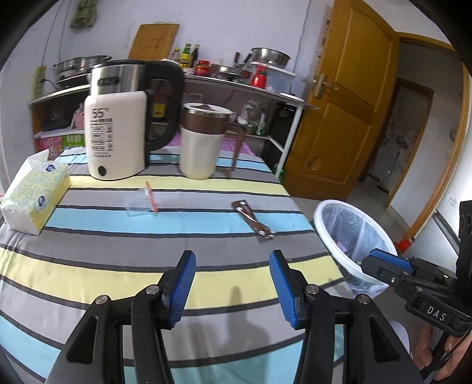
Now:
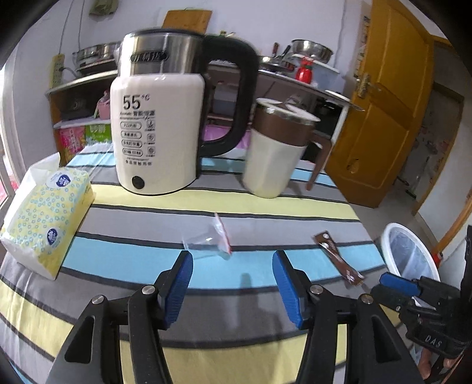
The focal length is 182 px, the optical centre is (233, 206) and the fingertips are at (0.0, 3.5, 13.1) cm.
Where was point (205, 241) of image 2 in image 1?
[141, 205]
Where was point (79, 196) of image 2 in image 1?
[61, 179]
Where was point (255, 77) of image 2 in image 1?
[182, 89]
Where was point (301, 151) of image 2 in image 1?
[219, 139]
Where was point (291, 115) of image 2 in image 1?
[209, 112]
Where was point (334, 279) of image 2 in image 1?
[246, 234]
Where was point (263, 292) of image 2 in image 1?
[178, 237]
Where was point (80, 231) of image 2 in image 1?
[59, 204]
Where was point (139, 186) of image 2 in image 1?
[103, 174]
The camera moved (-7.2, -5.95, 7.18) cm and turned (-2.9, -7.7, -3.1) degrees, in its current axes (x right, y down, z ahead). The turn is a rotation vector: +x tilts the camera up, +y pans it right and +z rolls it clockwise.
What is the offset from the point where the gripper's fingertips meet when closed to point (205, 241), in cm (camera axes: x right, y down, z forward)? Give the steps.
In image 1: (141, 205)
Lens distortion: small
Without the rotation = (141, 205) rotated by (2.9, 7.7, 3.1) degrees = (170, 192)
Disparity in y = 192 − 241 = -49 px
Pixels from centre = 192 − 206 = -14 px
Depth = (focal length × move down − pixels from centre × move ahead) / disparity = (182 × (-5.95) − (-14) × 7.18) / (-49) = (-1082.9 − (-100.52)) / (-49) = -982.38 / (-49) = 20.0 cm
Right of the camera ≈ -3.2 cm
Down from the camera ≈ 4.0 cm
From the fingertips = (right, down, depth) − fingertips = (-3.2, 4.0, 20.0) − (0.0, 3.5, 13.1) = (-3.2, 0.5, 6.9) cm
Is that point where the fingertips would close? no
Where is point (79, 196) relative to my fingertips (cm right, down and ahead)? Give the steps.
In image 1: (61, 179)
Lens distortion: too large to triangulate
Depth by eye ≈ 16.1 cm
Right of the camera ≈ -18.7 cm
Down from the camera ≈ -1.2 cm
From the fingertips = (right, down, depth) − fingertips = (-18.7, -1.2, 16.1) − (0.0, 3.5, 13.1) = (-18.7, -4.7, 3.0) cm
Is that point where the fingertips would close? no
